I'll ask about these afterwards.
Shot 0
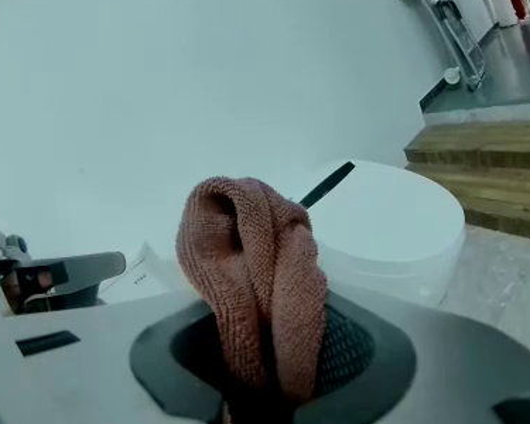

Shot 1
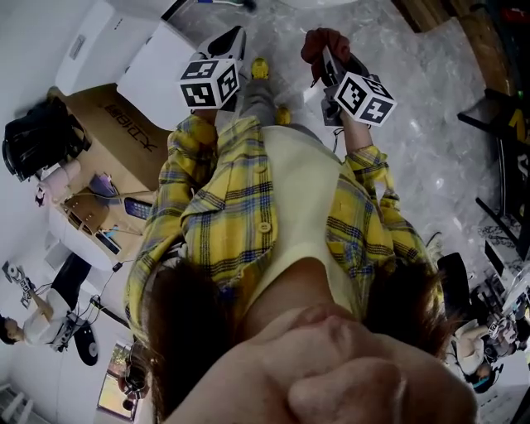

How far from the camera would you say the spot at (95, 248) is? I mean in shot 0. 749 millimeters.
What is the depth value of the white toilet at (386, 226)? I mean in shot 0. 514 millimeters.
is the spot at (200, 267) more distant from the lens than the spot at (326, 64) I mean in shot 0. No.
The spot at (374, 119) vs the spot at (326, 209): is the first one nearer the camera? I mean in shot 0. No.
